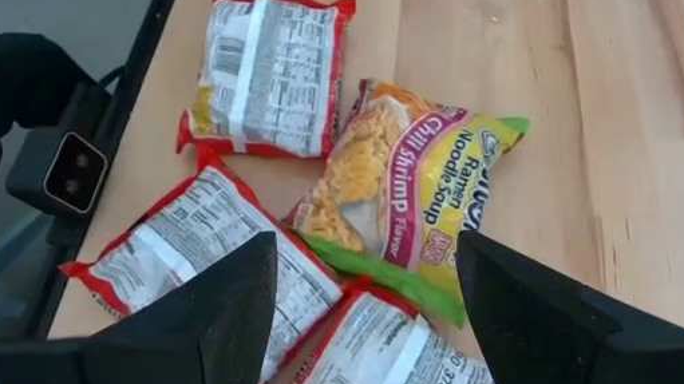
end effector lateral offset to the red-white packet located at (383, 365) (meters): right: 0.016
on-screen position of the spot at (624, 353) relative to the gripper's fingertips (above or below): below
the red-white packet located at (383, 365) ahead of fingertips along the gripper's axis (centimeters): 7.3
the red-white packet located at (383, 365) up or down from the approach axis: down
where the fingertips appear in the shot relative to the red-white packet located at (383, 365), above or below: above
